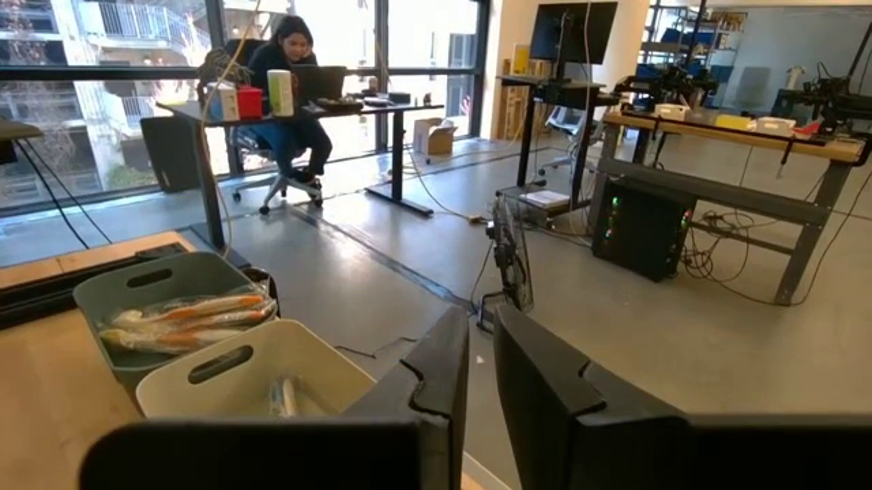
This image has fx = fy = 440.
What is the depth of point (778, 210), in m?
2.262
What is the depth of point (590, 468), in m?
0.053
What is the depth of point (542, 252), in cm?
280.2
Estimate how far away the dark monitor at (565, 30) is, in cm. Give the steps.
Real size ≈ 49.1 cm
Opposite edges: (534, 28), (609, 33)
Apparent size = √((609 − 534)² + (33 − 28)²) = 75 px
Depth = focal length × real size / apparent size = 440 × 49.1 / 75 = 288.1 cm
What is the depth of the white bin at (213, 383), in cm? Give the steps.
Real size ≈ 15.7 cm
Opposite edges: (157, 369), (355, 367)
Apparent size = √((355 − 157)² + (369 − 367)²) = 198 px
Depth = focal length × real size / apparent size = 440 × 15.7 / 198 = 34.9 cm
